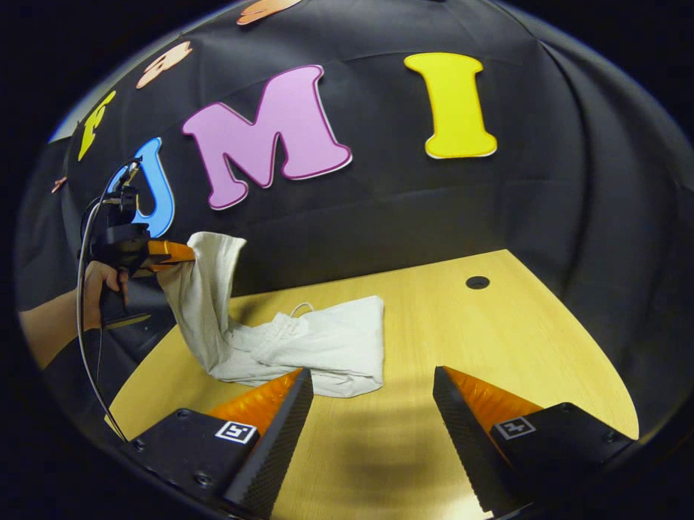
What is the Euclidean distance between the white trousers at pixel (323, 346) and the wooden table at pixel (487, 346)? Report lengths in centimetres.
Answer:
29 centimetres
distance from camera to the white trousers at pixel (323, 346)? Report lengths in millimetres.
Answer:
418 millimetres
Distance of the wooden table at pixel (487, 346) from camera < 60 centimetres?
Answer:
yes
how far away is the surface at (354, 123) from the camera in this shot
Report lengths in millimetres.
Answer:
411 millimetres
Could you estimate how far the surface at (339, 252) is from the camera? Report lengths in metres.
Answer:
0.62 metres
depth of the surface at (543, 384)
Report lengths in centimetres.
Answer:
20 centimetres
